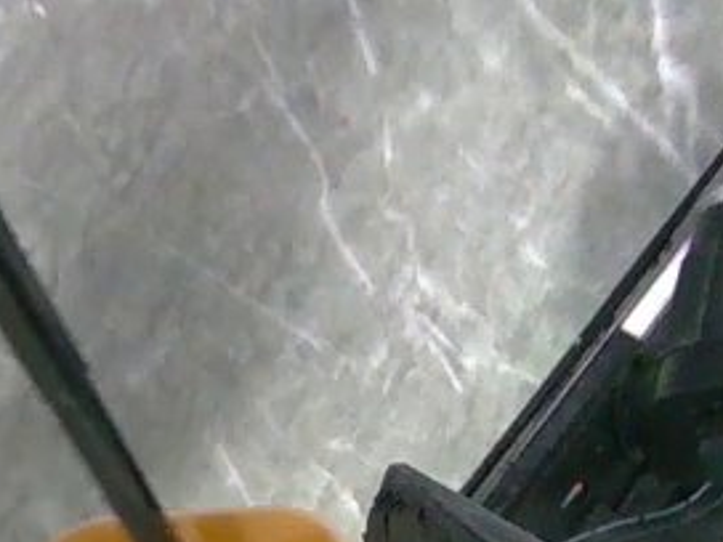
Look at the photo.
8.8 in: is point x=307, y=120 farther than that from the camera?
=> yes
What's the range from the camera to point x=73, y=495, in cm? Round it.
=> 45 cm
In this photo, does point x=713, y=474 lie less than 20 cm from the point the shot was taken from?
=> no
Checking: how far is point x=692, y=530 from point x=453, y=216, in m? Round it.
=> 0.16 m
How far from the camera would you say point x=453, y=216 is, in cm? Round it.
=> 52 cm
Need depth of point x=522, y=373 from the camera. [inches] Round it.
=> 20 in
